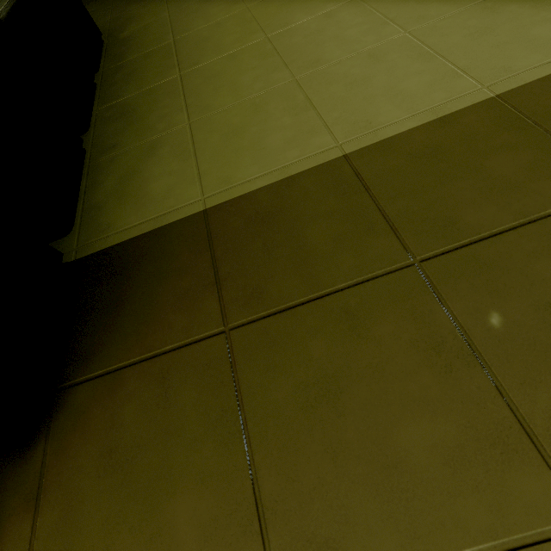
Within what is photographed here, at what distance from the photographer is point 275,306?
706 mm

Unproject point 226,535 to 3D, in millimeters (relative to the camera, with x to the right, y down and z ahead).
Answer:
(-90, 482, 510)

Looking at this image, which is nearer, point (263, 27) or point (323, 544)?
point (323, 544)

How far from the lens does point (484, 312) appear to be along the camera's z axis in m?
0.59

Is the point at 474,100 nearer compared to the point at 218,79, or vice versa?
the point at 474,100

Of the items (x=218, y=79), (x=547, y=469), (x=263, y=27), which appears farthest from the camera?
(x=263, y=27)

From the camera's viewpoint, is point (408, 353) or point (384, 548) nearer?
point (384, 548)

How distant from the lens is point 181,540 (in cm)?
52

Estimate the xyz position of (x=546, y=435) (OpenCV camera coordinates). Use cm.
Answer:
(46, 27, 47)

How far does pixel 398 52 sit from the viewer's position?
1106 mm

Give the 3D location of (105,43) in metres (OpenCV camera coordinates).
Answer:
(-1.25, -1.70, 2.02)

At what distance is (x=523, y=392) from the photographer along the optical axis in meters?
0.51

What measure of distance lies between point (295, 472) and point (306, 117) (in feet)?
3.64

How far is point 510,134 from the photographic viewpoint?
79 cm

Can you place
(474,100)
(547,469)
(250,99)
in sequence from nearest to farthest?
1. (547,469)
2. (474,100)
3. (250,99)

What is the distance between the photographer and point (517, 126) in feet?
2.61

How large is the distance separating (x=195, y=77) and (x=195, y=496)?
1716 millimetres

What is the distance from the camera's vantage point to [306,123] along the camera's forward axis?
103 centimetres

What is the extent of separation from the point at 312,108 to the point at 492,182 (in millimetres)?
680

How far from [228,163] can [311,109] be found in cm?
38

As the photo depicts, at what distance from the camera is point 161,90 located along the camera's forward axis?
1.44m

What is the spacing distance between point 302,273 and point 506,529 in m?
0.58

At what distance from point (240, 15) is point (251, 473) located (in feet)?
7.43
